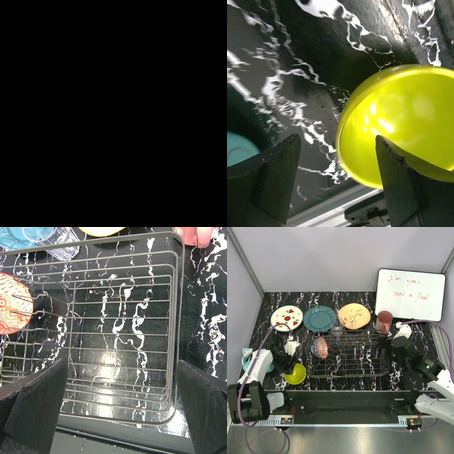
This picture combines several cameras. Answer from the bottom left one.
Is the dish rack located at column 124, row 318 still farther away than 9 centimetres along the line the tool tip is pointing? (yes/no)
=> yes
